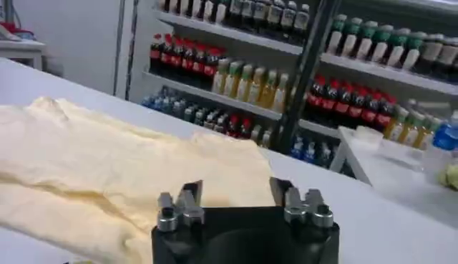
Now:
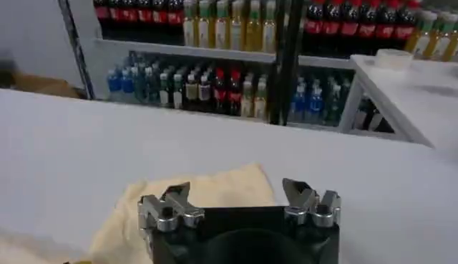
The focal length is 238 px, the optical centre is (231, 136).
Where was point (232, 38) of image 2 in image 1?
[250, 94]
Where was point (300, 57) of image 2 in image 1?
[300, 120]
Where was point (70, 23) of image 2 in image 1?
[130, 55]
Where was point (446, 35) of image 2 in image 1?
[416, 128]
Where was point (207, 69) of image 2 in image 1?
[223, 114]
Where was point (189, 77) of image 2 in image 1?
[208, 117]
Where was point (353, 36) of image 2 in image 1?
[344, 114]
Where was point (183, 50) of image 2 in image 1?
[208, 95]
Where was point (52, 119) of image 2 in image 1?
[129, 115]
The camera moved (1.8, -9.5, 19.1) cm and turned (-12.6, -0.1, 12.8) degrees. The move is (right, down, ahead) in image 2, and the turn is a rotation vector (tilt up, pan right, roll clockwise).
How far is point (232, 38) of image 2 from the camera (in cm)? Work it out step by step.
In image 1: (250, 94)
Lens distortion: small
With the camera's turn undone = (250, 94) rotated by (12.6, 0.1, -12.8) degrees = (235, 34)
Disparity in y = 34 - 38 = -4 px, too small to triangulate
Estimated depth ≈ 106.0 cm
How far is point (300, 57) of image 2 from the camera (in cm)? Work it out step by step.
In image 1: (300, 120)
Lens distortion: small
With the camera's turn undone = (300, 120) rotated by (12.6, 0.1, -12.8) degrees = (292, 50)
Disparity in x = 292 - 300 = -8 px, too small to triangulate
Estimated depth ≈ 100.5 cm
